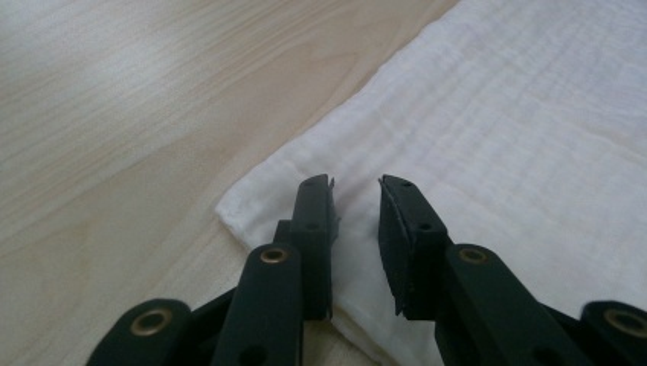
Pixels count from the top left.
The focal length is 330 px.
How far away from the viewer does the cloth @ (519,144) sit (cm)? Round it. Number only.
14
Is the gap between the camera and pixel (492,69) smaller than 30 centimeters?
Yes
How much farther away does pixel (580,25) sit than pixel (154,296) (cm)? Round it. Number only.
9
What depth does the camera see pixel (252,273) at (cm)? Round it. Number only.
6
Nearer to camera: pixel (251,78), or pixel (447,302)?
pixel (447,302)
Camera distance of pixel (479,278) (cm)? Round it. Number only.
6
